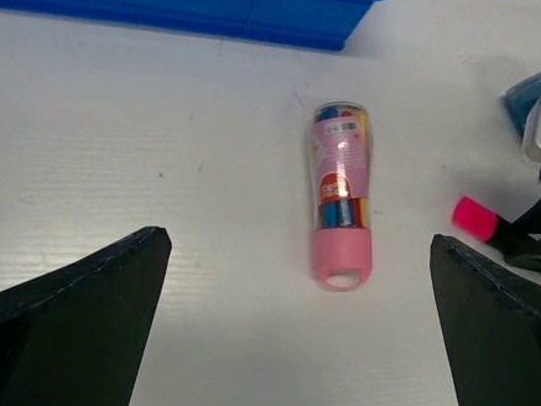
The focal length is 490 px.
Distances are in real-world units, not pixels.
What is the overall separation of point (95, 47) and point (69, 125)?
6.4cm

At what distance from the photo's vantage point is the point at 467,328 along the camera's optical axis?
10.9 cm

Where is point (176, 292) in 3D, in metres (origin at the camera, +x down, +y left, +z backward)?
(0.061, 0.064, -0.343)

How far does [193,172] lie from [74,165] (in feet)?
0.26

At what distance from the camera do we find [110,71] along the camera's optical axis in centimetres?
36.5

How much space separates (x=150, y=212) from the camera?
35.0cm

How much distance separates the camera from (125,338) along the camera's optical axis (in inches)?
4.92

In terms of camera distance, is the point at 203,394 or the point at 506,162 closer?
the point at 203,394

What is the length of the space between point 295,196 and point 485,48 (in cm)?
24.9

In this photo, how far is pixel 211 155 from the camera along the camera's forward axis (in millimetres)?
368

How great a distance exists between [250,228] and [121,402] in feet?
0.79

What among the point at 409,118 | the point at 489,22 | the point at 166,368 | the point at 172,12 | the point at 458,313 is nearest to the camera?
the point at 458,313

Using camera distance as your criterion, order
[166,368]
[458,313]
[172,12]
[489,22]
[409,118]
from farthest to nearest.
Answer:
[489,22]
[409,118]
[172,12]
[166,368]
[458,313]

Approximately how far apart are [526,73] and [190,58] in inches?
12.76

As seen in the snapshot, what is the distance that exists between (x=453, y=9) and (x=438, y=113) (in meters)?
0.12

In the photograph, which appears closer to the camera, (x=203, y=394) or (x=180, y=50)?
(x=203, y=394)

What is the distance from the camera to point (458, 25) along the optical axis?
44.8cm

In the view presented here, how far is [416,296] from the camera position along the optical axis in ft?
1.25

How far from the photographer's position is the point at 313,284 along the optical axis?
364mm

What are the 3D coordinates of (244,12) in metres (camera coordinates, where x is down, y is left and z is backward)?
(-0.142, 0.019, -0.361)

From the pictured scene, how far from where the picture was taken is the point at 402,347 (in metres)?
0.37

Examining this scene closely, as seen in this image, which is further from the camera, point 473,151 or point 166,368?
point 473,151

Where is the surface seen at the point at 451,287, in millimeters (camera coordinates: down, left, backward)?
(22, -46, -122)
